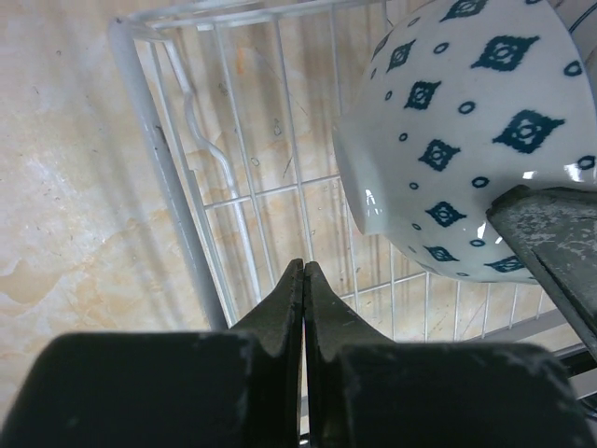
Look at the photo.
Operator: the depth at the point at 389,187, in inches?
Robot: 4.8 inches
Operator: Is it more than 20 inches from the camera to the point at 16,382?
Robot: no
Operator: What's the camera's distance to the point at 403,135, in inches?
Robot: 4.4 inches
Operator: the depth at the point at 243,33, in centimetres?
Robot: 19.9 centimetres
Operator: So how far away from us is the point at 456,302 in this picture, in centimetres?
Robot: 33.6 centimetres
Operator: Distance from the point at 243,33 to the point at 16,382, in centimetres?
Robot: 28.7 centimetres
